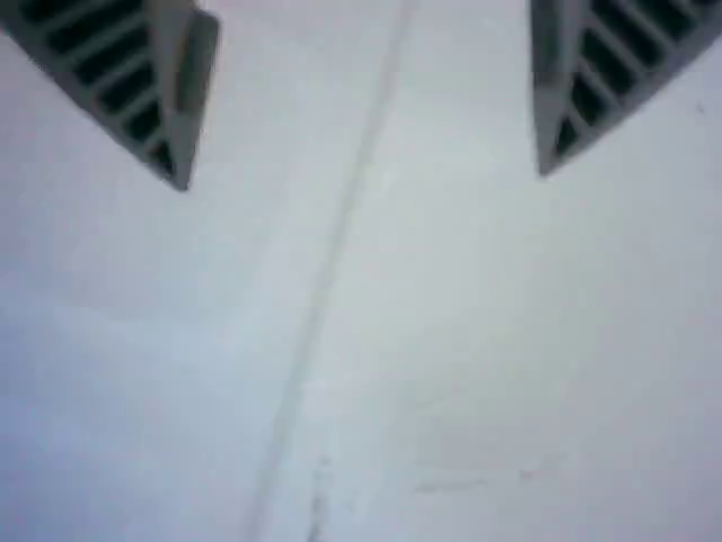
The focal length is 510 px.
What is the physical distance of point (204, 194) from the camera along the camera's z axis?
0.173 metres

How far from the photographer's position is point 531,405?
189mm

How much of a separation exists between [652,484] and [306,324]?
0.471 ft

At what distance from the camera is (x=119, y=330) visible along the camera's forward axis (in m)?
0.185

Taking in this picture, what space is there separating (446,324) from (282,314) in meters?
0.059

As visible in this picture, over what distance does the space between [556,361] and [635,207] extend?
0.196ft

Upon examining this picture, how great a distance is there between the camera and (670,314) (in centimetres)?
18.2

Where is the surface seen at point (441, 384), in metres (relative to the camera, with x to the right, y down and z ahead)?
(0.034, 0.044, 0.189)

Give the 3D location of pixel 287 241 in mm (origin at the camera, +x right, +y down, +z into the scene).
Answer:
(-21, -8, 176)

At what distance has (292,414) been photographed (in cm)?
19.1

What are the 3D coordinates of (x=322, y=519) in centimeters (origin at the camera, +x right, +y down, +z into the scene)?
(-1.0, 9.7, 19.6)

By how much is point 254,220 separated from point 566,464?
5.73 inches

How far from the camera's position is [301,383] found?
0.619ft

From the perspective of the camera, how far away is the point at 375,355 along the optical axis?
18.6 centimetres

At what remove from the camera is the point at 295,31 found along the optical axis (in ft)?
0.538

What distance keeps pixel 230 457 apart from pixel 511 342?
0.368 ft

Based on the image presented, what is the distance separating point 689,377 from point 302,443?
14.3cm

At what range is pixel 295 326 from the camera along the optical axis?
7.23 inches
